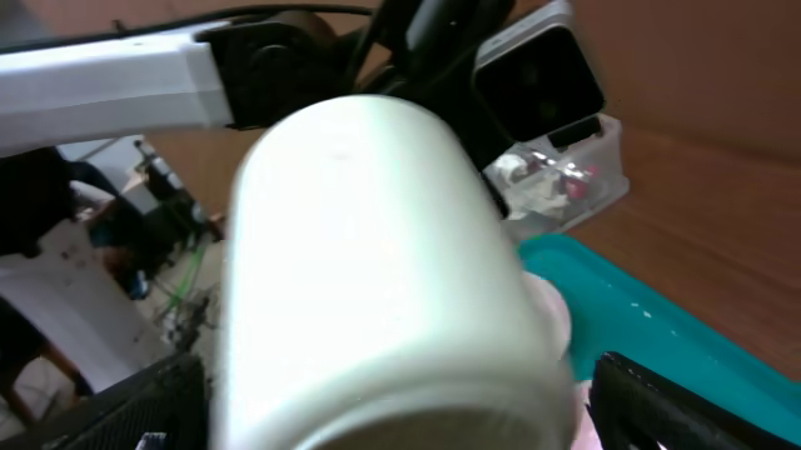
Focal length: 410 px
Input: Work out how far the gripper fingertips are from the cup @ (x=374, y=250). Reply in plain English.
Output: The gap between the jaw tips and the cup @ (x=374, y=250) is about 4.0 cm.
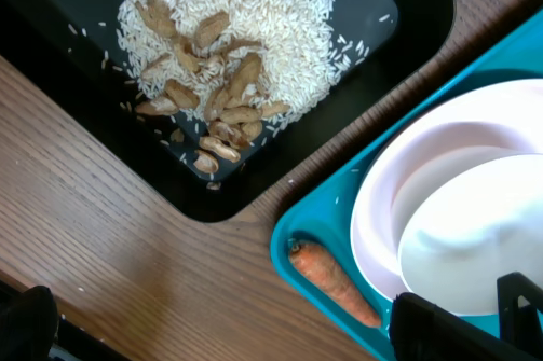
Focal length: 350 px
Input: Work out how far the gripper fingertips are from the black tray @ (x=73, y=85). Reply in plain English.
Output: The gap between the jaw tips and the black tray @ (x=73, y=85) is about 17.7 cm.
